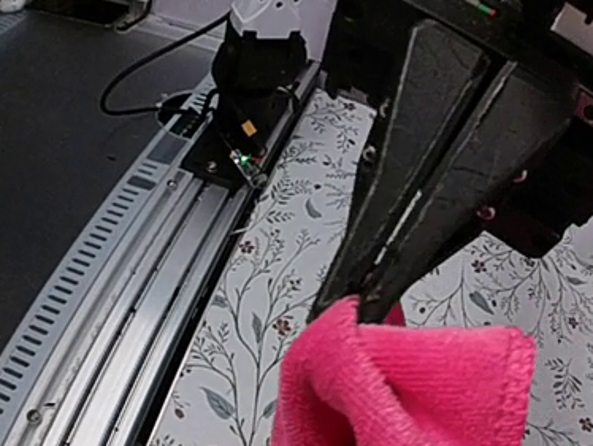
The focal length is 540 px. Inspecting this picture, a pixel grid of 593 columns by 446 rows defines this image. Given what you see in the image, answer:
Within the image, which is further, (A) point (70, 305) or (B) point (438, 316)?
(B) point (438, 316)

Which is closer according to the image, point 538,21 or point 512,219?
point 538,21

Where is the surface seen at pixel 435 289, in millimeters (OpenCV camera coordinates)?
(140, 67, 531)

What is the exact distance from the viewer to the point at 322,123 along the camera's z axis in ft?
2.259

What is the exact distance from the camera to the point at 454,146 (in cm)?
11.9

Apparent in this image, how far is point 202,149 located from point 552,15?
19.30 inches

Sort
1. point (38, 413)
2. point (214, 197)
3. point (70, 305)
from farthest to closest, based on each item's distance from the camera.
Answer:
point (214, 197) → point (70, 305) → point (38, 413)

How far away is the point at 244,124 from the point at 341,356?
0.476m

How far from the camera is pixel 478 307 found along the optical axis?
52.7cm

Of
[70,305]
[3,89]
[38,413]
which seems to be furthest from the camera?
[3,89]

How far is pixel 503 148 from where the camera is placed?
118 mm

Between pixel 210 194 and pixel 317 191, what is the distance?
12.0 centimetres

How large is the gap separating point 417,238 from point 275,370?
0.343 m

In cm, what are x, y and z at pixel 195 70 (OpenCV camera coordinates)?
(-14.0, -20.7, 71.3)

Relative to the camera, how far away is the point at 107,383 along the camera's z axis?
0.395m

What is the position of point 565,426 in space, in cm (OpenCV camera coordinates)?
(25.3, 19.3, 44.3)

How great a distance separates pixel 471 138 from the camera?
118mm

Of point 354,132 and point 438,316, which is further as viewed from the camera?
point 354,132

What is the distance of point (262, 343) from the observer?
0.450 m

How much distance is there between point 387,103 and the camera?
125mm

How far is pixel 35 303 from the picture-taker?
427 millimetres

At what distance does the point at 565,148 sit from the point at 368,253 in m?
0.074

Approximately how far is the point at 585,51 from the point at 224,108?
0.488 metres
